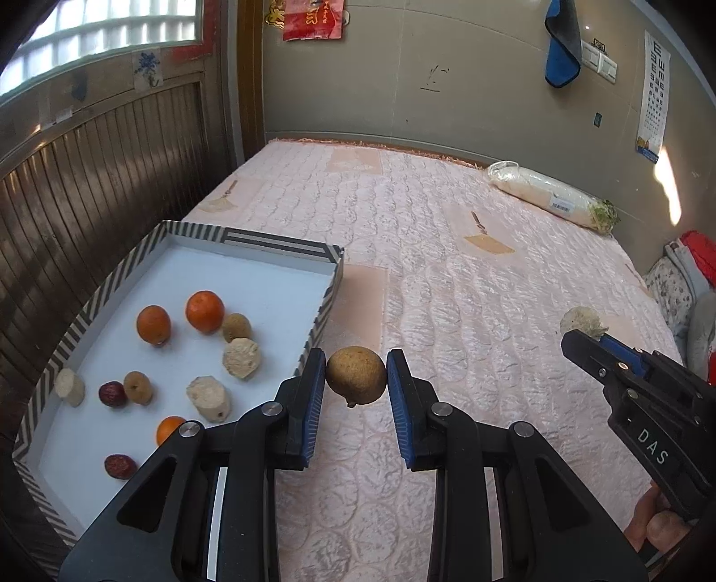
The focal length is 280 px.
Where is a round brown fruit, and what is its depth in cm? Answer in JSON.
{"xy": [355, 376], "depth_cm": 10.9}
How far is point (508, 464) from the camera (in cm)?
5.8
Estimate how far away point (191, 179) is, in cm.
50.1
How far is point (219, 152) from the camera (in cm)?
57.9
